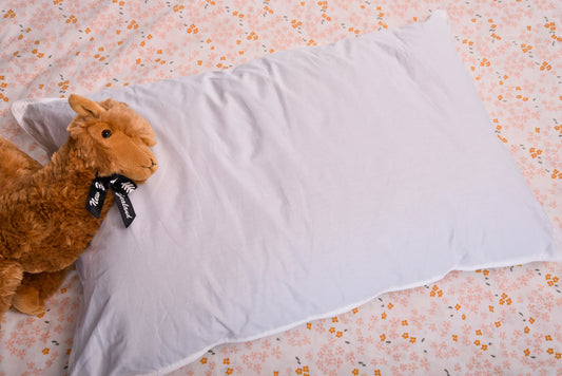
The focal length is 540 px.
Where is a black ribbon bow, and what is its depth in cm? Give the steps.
Location: (118, 194)
Endpoints: (90, 188), (132, 204)
Span in the image = √((132 - 90)² + (204 - 188)²) = 45 px
Real span ≈ 5.3 cm
Depth = focal length × real span / span in the image = 540 × 5.3 / 45 = 63.6 cm
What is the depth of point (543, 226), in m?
0.692
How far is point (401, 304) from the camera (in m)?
0.723
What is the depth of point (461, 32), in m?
0.897
